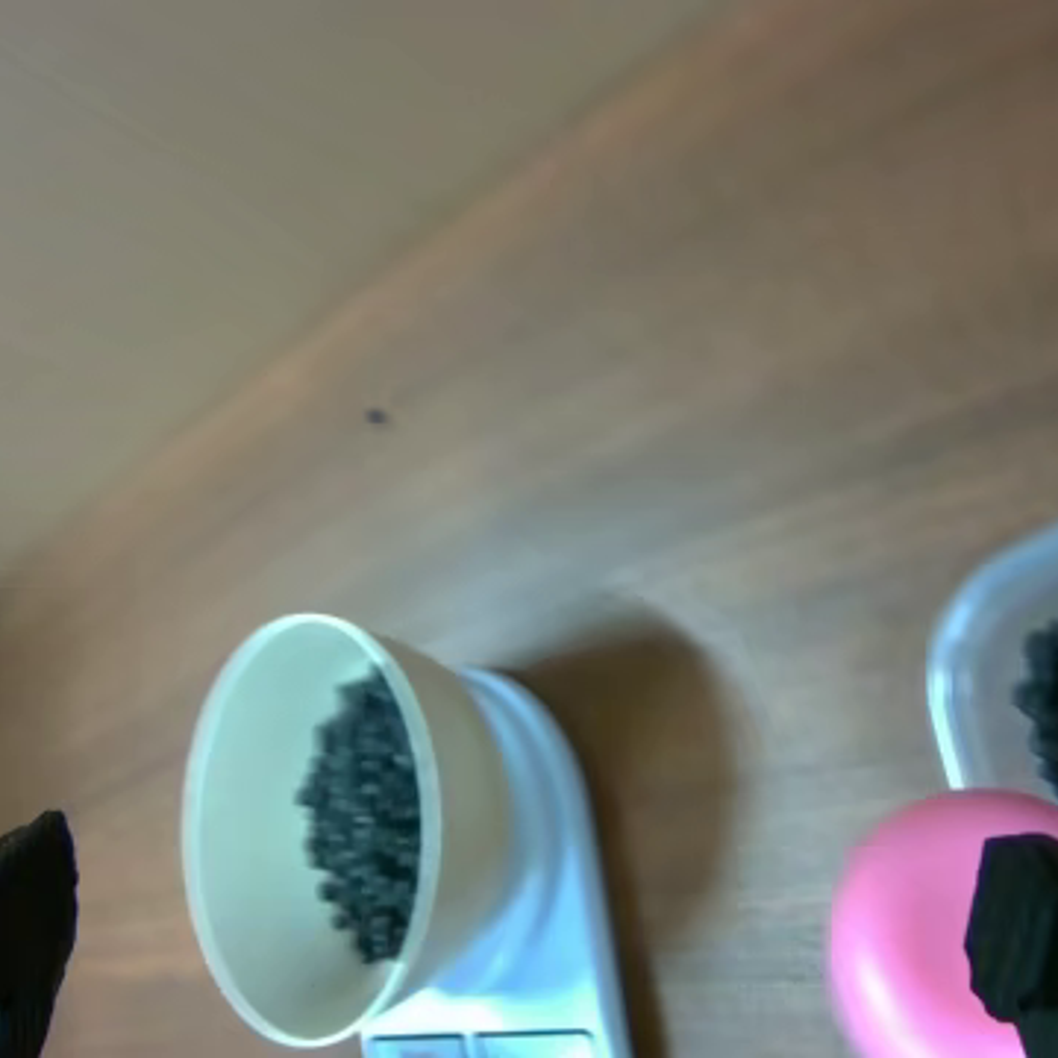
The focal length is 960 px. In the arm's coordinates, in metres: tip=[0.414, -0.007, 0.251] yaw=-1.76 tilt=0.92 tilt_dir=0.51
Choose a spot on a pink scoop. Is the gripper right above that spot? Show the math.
Pink scoop: pixel (912, 1015)
Where the gripper would land: (996, 806)
Gap right in the picture ≈ -0.014 m
Gap up in the picture ≈ -0.040 m
Picture right, in the arm's axes = (cos(yaw), sin(yaw)) = (cos(-1.76), sin(-1.76)) = (-0.188, -0.982)
Picture up, in the arm's axes = (-sin(yaw), cos(yaw)) = (0.982, -0.188)
Move = gap right · picture right + gap up · picture up = -0.014 · (-0.188, -0.982) + (-0.040) · (0.982, -0.188) = (-0.037, 0.021) m
Target = tip + move = (0.414, -0.007) + (-0.037, 0.021) = (0.377, 0.014) m
Length of the move = √((-0.037)² + 0.021²) = 0.043 m
Lined up (within 0.02 m)? 0.043 ≥ 0.02, so no
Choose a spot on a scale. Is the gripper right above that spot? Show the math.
Scale: pixel (521, 1000)
Where the gripper would land: (996, 806)
Gap right in the picture ≈ -0.218 m
Gap up in the picture ≈ -0.091 m
Picture right, in the arm's axes = (cos(yaw), sin(yaw)) = (cos(-1.76), sin(-1.76)) = (-0.188, -0.982)
Picture up, in the arm's axes = (-sin(yaw), cos(yaw)) = (0.982, -0.188)
Move = gap right · picture right + gap up · picture up = -0.218 · (-0.188, -0.982) + (-0.091) · (0.982, -0.188) = (-0.048, 0.231) m
Target = tip + move = (0.414, -0.007) + (-0.048, 0.231) = (0.366, 0.224) m
Length of the move = √((-0.048)² + 0.231²) = 0.236 m
Lined up (within 0.02 m)? 0.236 ≥ 0.02, so no
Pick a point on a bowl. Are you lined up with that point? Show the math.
Bowl: pixel (298, 983)
Where the gripper would land: (996, 806)
Gap right in the picture ≈ -0.297 m
Gap up in the picture ≈ -0.086 m
Picture right, in the arm's axes = (cos(yaw), sin(yaw)) = (cos(-1.76), sin(-1.76)) = (-0.188, -0.982)
Picture up, in the arm's axes = (-sin(yaw), cos(yaw)) = (0.982, -0.188)
Move = gap right · picture right + gap up · picture up = -0.297 · (-0.188, -0.982) + (-0.086) · (0.982, -0.188) = (-0.029, 0.308) m
Target = tip + move = (0.414, -0.007) + (-0.029, 0.308) = (0.385, 0.301) m
Length of the move = √((-0.029)² + 0.308²) = 0.309 m
Lined up (within 0.02 m)? 0.309 ≥ 0.02, so no
